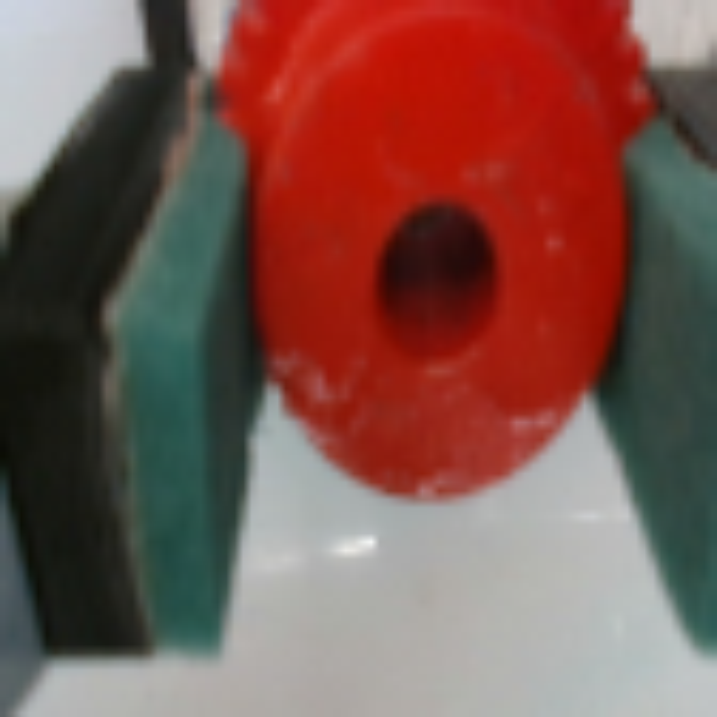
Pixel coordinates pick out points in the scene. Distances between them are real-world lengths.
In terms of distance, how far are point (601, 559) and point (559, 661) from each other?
85 millimetres

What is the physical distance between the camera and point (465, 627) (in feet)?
1.239

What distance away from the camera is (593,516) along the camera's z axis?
352 millimetres

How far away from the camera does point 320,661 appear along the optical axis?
38.6 centimetres

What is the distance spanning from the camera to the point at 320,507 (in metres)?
0.343

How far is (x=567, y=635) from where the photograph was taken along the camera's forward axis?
38.4 cm

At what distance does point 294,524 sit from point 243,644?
0.099m

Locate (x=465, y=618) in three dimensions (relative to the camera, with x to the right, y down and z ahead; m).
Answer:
(0.063, 0.159, 0.375)

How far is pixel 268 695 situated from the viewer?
39.6 centimetres

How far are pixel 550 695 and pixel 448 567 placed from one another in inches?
5.59

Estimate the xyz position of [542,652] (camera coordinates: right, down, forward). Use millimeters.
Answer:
(116, 191, 388)

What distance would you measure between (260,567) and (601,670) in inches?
9.51

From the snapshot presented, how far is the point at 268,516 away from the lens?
34.3 cm

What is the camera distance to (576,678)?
1.304ft

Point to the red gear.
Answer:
[431, 268]
